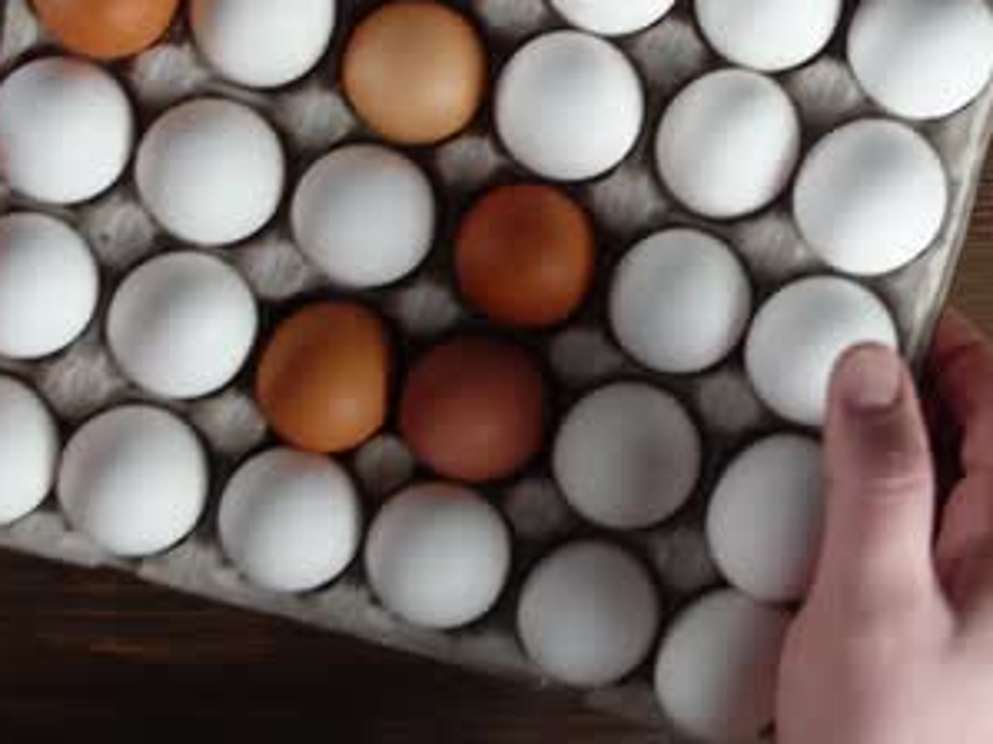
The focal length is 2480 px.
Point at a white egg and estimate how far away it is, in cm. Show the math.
Pixel: (768, 519)
Edges: (758, 599), (782, 436)
Apparent span = sqrt((782 - 758)**2 + (599 - 436)**2) = 165 px
Physical span ~ 4.5 cm
Distance from the camera = focal length * physical span / apparent span = 2480 * 4.5 / 165 = 67.6 cm
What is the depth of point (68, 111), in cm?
68.5
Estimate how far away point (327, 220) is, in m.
0.685
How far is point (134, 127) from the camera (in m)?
0.702
